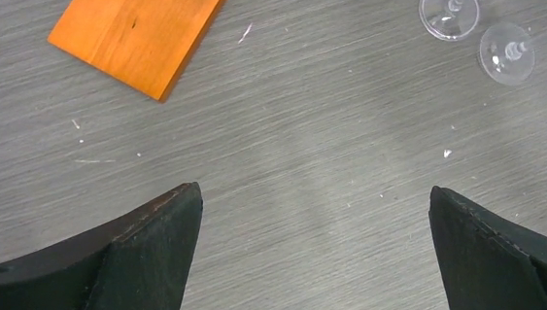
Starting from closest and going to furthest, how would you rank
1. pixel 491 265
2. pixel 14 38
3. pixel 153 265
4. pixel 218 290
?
pixel 491 265, pixel 153 265, pixel 218 290, pixel 14 38

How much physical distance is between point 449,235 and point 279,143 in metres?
0.30

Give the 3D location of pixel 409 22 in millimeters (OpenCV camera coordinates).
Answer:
(146, -141, 431)

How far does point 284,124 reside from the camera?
42.2 centimetres

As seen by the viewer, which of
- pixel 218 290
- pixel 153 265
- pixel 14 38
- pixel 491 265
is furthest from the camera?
pixel 14 38

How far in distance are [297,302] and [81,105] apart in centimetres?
28.3

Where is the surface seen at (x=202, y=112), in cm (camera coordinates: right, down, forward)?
(-6.9, -4.3, 42.5)

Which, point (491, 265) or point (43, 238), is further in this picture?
point (43, 238)

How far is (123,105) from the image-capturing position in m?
0.43

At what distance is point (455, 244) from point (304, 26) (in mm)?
354

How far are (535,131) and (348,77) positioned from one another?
21.0 cm

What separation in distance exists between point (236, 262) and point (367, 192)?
14.4 centimetres

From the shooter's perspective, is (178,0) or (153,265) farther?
(178,0)

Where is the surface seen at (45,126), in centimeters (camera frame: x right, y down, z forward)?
(-21.6, -2.7, 42.6)

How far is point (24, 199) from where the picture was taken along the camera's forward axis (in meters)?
0.42

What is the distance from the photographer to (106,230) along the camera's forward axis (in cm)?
10.7

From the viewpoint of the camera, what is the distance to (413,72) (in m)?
0.43

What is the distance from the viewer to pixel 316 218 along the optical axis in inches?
16.24

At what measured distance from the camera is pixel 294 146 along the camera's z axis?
1.378 ft

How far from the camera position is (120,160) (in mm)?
422

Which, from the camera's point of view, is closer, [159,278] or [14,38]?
[159,278]

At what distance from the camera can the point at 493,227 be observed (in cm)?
9.7
